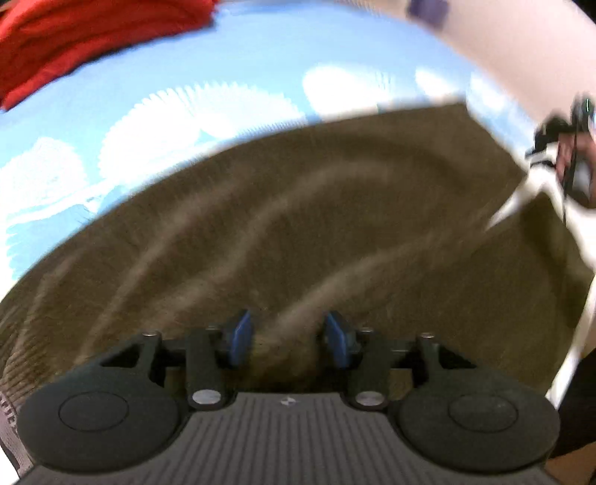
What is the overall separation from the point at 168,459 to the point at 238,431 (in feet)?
0.056

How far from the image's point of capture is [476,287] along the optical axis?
0.255 meters

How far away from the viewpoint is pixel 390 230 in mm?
266

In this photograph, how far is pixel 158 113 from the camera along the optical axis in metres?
0.330

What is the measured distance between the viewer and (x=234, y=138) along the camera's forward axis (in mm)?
317

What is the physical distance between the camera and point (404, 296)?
238mm

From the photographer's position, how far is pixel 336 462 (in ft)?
0.136

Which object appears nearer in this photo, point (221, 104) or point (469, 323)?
point (469, 323)

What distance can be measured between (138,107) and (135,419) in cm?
43.1

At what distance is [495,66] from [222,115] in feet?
4.279

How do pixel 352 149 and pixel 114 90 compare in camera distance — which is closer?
pixel 352 149

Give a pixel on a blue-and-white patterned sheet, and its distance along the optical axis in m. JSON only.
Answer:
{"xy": [223, 75], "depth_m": 0.394}

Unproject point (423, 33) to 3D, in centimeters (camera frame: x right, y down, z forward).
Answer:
(51.8, -84.6, 73.9)

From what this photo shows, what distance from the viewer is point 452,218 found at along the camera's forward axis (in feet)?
0.954

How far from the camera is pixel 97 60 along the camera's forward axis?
40.9 cm

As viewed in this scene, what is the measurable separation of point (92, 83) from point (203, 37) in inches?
10.76

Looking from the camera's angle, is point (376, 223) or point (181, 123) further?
point (181, 123)

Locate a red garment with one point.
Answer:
[75,40]

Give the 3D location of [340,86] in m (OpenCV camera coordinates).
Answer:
(0.086, -0.280, 0.414)
